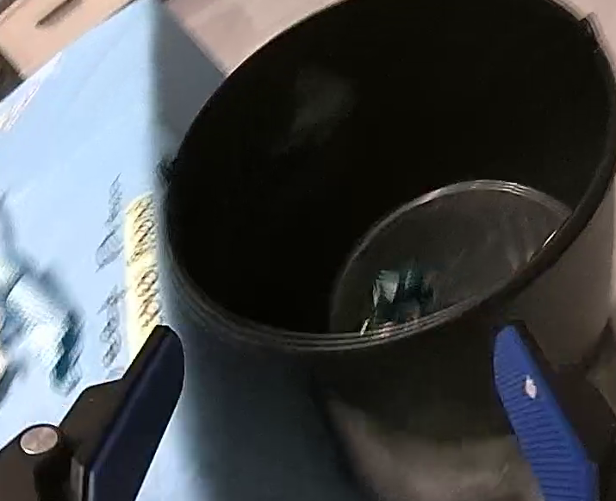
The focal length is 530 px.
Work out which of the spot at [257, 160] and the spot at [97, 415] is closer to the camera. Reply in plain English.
The nearer one is the spot at [97, 415].
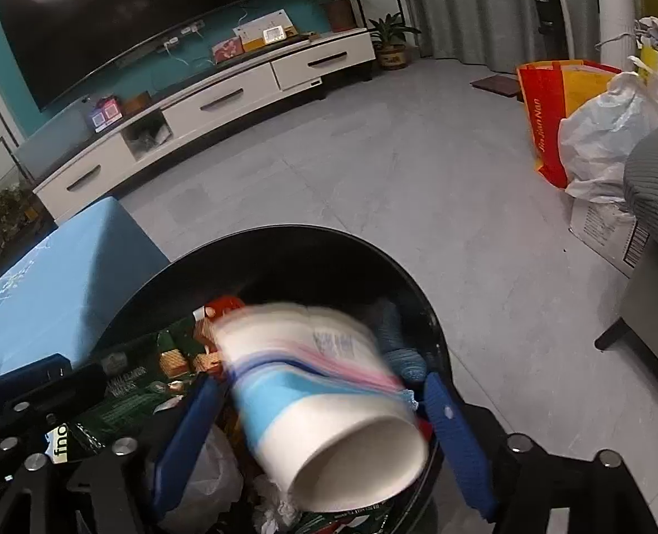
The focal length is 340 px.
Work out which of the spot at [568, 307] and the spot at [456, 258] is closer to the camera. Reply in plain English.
The nearer one is the spot at [568, 307].
